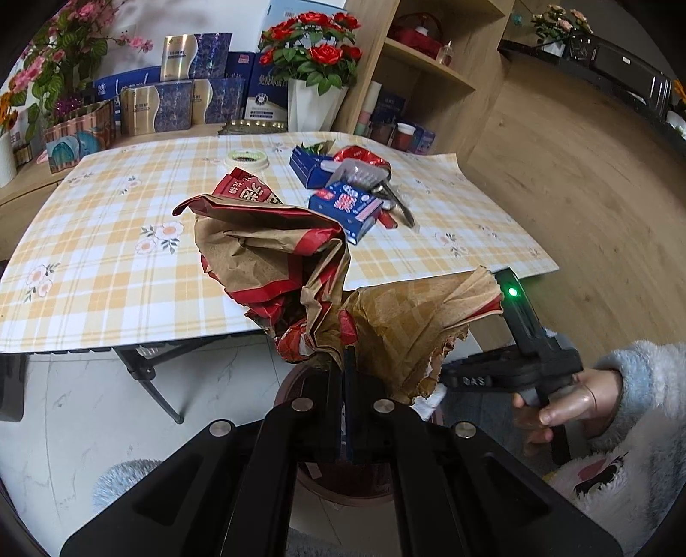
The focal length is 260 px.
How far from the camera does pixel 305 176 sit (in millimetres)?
413

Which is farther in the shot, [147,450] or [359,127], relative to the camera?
[359,127]

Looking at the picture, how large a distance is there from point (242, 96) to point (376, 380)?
2.998 feet

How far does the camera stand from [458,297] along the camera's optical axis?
0.105 meters

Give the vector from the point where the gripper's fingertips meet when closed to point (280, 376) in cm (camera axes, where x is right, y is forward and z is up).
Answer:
(-16.7, 55.7, -21.8)

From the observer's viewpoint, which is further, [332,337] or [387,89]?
[387,89]

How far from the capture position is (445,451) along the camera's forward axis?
6.1 cm

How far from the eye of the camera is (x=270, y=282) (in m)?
0.120

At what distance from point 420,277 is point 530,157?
757mm

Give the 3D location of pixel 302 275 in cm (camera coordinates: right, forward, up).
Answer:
(-1.9, 12.6, 0.4)

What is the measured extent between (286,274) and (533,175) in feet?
3.069

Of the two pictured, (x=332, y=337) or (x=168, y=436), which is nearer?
(x=332, y=337)

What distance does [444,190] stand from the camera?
2.083 ft

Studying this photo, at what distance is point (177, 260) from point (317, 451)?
26.2 cm

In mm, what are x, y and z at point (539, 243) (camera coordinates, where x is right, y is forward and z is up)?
(655, 684, 138)

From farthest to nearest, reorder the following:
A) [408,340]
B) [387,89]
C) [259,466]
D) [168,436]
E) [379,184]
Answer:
[387,89]
[168,436]
[379,184]
[408,340]
[259,466]

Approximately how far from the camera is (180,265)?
0.803 ft

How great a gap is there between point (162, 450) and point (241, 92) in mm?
1045

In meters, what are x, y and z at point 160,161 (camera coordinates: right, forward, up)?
(-0.354, 0.388, 0.243)

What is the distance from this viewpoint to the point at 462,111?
740 millimetres

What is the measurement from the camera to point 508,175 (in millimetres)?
749

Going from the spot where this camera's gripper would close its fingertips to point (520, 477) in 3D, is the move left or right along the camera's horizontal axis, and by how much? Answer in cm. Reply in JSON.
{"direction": "right", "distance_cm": 4.5}

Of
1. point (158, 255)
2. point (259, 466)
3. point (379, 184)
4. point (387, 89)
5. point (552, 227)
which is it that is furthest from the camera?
point (387, 89)

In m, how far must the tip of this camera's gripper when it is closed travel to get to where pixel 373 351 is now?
0.022

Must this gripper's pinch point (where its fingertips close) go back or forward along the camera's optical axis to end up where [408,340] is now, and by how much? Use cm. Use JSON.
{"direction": "back", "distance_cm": 2.3}

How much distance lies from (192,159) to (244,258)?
448 mm

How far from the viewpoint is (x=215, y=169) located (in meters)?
0.403
